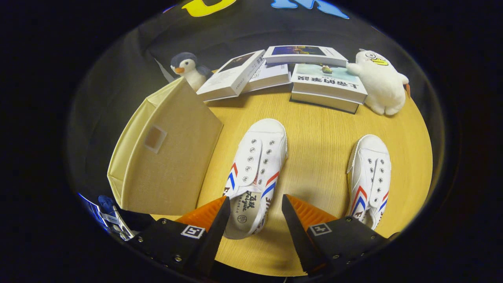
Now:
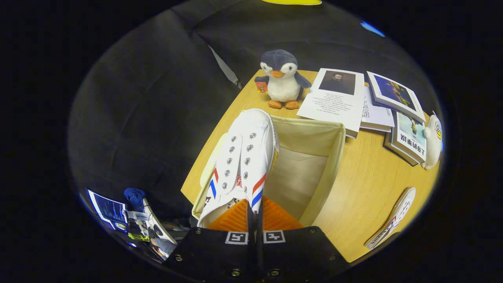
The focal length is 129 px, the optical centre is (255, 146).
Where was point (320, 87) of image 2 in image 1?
[219, 71]
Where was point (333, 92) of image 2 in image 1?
[227, 70]
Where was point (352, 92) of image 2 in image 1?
[242, 64]
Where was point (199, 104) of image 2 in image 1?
hidden
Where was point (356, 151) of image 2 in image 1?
[253, 113]
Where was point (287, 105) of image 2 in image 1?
hidden
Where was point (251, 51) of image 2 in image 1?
hidden
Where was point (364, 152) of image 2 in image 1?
[262, 110]
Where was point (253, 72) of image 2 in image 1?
hidden
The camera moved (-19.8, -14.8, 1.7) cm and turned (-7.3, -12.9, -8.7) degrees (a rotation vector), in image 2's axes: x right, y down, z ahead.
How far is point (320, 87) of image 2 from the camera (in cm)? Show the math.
Same point in image 1: (219, 71)
Lens distortion: too large to triangulate
Depth by eye ≈ 32.7 cm
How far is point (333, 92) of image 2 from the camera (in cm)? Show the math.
Same point in image 1: (227, 70)
Lens distortion: too large to triangulate
Depth by eye ≈ 29.4 cm
